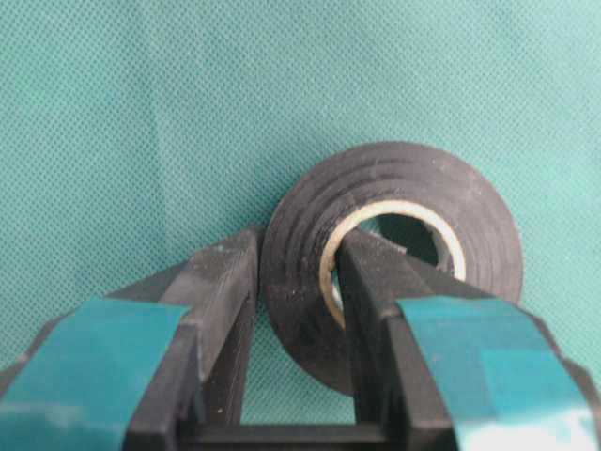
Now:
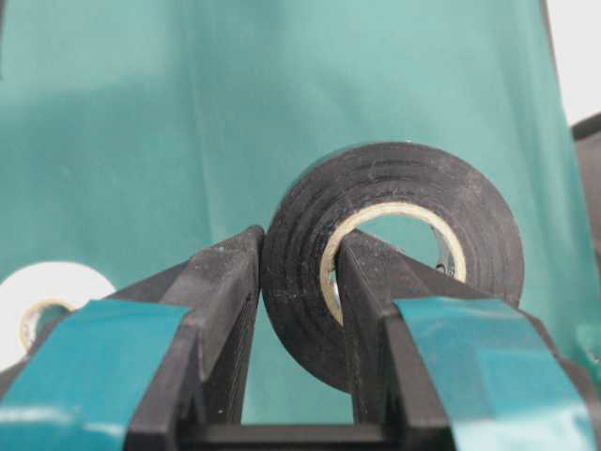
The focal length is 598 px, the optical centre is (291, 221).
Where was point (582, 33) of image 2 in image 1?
out of view
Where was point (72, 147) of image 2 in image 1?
out of view
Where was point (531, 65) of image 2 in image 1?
out of view
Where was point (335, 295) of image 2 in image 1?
moved
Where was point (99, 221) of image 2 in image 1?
out of view
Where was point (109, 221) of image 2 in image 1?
out of view
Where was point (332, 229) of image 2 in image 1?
moved
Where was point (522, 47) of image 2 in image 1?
out of view
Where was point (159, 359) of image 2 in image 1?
on the gripper
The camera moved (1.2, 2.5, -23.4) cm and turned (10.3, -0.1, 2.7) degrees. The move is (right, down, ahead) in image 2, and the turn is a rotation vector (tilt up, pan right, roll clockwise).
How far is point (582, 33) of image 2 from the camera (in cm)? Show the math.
Match in image 1: out of view, so can't triangulate
Estimated depth ≈ 42.1 cm
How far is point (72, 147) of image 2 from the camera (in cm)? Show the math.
Match in image 1: out of view, so can't triangulate
Estimated depth ≈ 38.9 cm
